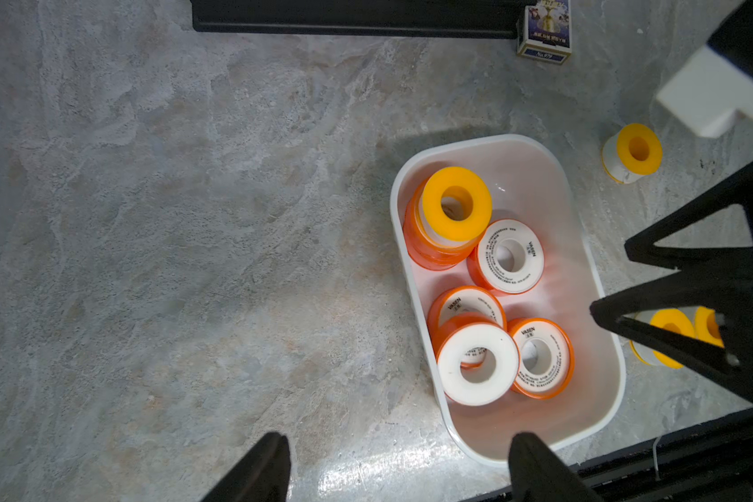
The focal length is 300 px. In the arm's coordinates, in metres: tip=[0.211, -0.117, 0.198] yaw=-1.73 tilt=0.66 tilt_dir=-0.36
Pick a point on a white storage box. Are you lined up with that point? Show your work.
White storage box: pixel (519, 170)
Going straight down, the gripper lands at: (370, 367)
Gap right in the picture ≈ 0.145 m
Gap up in the picture ≈ 0.177 m
Picture right, in the arm's axes = (cos(yaw), sin(yaw)) = (cos(-1.73), sin(-1.73)) = (-0.159, -0.987)
Picture up, in the arm's axes = (-sin(yaw), cos(yaw)) = (0.987, -0.159)
Move = gap right × picture right + gap up × picture up = 0.145 × (-0.159, -0.987) + 0.177 × (0.987, -0.159) = (0.152, -0.171) m
Target = tip + move = (0.211, -0.117) + (0.152, -0.171) = (0.363, -0.288) m
Length of the move = √(0.152² + (-0.171)²) = 0.229 m
Lined up (within 0.02 m)? 0.229 ≥ 0.02, so no
